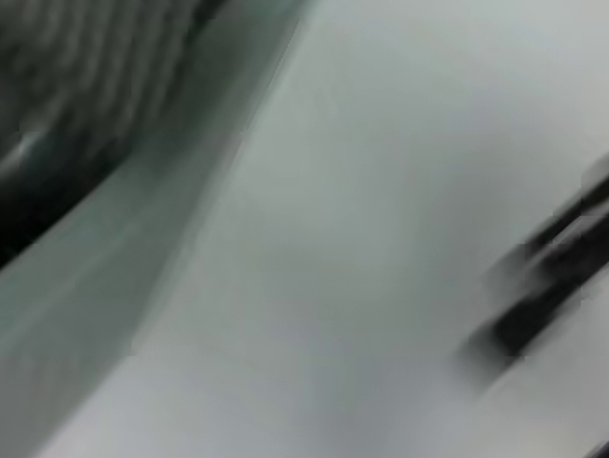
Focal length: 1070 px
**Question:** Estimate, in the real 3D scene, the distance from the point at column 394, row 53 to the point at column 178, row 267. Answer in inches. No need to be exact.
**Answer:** Around 6 in.

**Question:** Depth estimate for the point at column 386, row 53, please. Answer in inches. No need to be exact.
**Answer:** It's about 20 in away.

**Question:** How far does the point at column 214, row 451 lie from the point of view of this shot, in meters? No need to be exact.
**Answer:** Close to 0.37 m.

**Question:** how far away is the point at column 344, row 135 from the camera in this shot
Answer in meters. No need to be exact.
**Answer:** Looks like 0.47 m.

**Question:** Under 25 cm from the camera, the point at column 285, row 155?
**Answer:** No

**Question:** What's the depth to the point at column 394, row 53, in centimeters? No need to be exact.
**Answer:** Maybe 51 cm.

